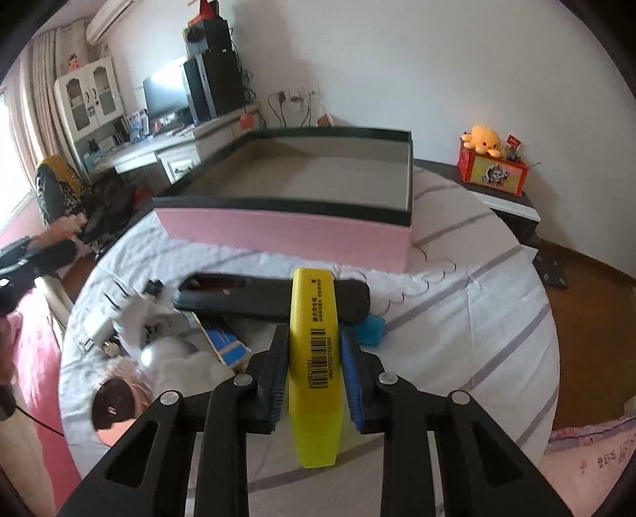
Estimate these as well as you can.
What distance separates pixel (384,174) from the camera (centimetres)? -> 31.1 centimetres
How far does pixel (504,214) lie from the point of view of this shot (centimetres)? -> 76.7 centimetres
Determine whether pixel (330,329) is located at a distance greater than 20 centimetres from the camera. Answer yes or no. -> no
